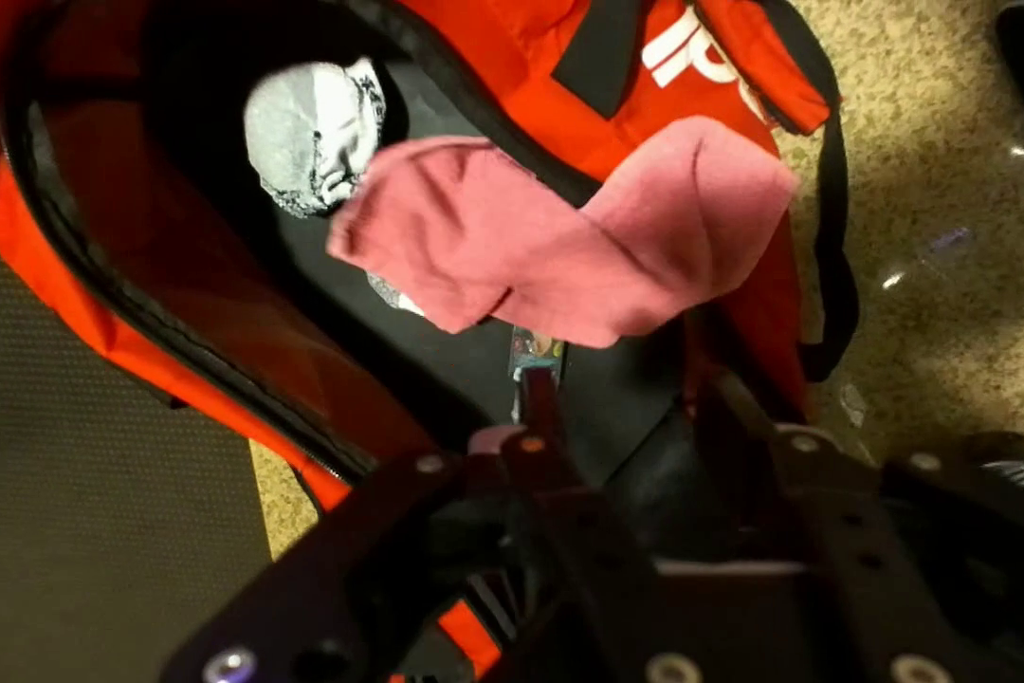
Before I do anything, I need to know how wide the grey-and-white cloth at (316, 105) is. In inches, please.
Answer: approximately 3.2 inches
Say which is nearer to the lens: the black strap at (598, 58) or the grey-and-white cloth at (316, 105).
Answer: the black strap
Can you tell how far the pink towel at (450, 224) is from the camera (inches)?
Answer: approximately 15.2 inches
